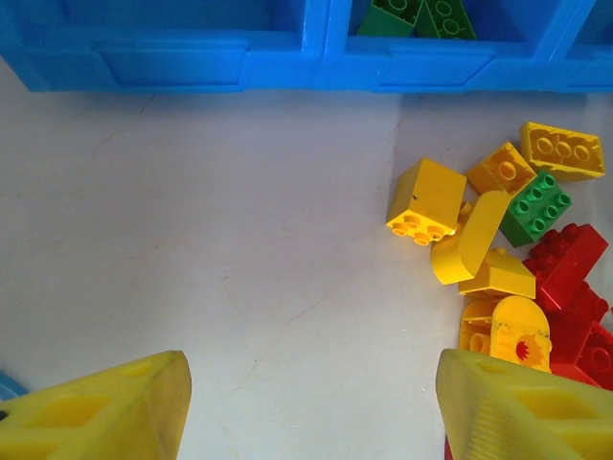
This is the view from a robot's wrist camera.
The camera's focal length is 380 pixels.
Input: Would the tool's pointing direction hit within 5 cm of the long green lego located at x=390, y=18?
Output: No.
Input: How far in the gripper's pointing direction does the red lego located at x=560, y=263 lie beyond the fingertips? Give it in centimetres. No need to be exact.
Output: 13 cm.
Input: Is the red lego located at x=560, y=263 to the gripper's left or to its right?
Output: Right.
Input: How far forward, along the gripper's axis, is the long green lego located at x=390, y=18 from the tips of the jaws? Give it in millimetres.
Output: 202 mm.
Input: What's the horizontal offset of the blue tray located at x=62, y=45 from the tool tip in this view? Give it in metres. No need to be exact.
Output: Left by 0.11 m.
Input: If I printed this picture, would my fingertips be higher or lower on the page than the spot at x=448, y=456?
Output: Higher.
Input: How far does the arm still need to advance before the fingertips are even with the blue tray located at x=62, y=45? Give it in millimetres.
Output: 120 mm.
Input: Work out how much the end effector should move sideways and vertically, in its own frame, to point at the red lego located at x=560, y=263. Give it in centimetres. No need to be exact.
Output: Right by 16 cm / down by 5 cm.
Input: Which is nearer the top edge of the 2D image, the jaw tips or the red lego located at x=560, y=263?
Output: The red lego located at x=560, y=263.
